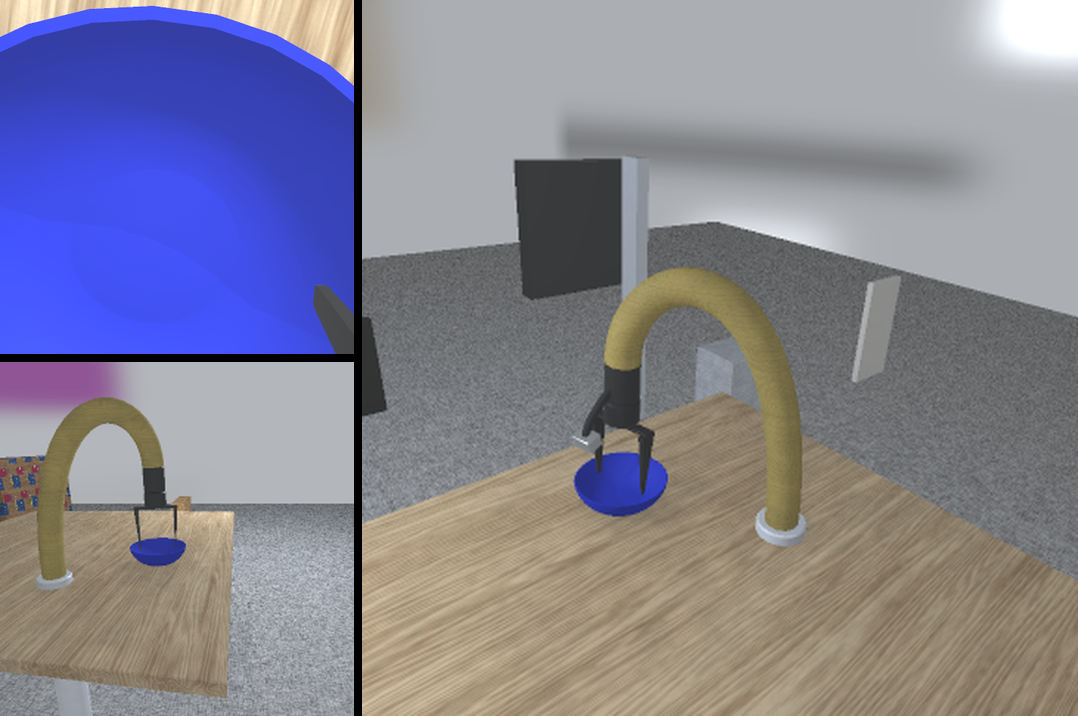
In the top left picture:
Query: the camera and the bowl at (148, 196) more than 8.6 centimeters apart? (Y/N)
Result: Y
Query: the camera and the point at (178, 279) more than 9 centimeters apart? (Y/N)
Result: Y
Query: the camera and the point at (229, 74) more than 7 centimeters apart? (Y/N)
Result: Y
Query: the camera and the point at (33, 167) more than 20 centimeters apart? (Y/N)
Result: N
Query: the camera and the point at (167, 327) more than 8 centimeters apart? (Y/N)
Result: Y
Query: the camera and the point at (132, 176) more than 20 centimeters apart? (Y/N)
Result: N
